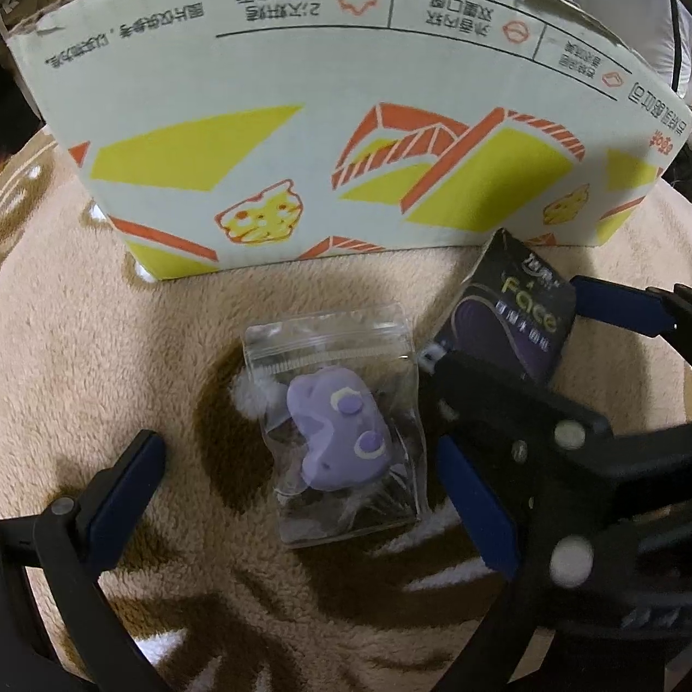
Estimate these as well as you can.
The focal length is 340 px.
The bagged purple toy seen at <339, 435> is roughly 5cm across.
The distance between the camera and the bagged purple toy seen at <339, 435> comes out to 10cm.
